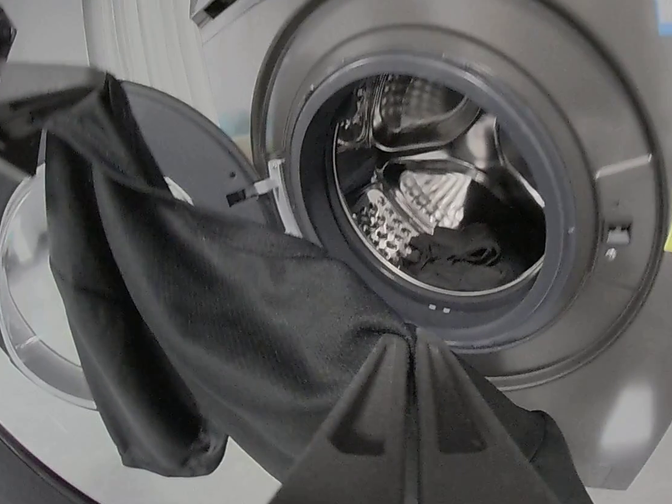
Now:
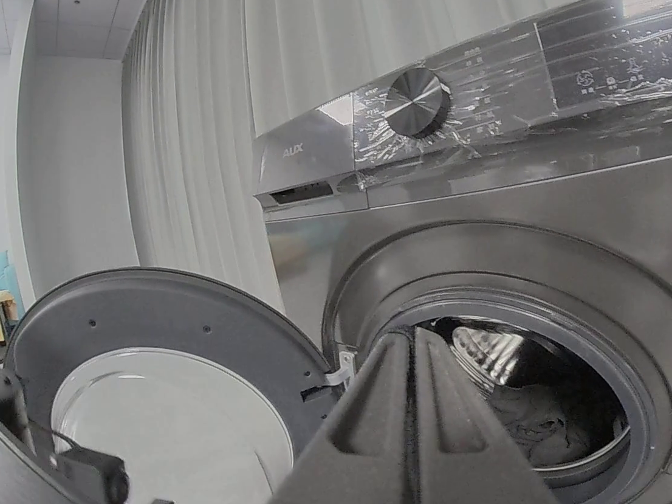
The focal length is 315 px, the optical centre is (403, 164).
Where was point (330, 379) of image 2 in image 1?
[258, 187]
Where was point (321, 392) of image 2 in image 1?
[249, 200]
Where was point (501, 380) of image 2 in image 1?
[439, 223]
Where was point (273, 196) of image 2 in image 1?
[207, 12]
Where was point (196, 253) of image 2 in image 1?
hidden
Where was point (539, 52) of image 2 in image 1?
out of view
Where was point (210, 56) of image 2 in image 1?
out of view
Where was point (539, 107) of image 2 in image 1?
out of view
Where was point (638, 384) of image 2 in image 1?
[549, 138]
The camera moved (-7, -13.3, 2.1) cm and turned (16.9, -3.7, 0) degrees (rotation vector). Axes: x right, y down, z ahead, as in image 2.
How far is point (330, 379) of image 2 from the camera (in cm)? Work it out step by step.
Same point in image 1: (258, 187)
Lens distortion: too large to triangulate
Depth by eye ≈ 34.9 cm
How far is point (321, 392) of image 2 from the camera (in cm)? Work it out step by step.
Same point in image 1: (249, 200)
Lens distortion: too large to triangulate
Depth by eye ≈ 33.5 cm
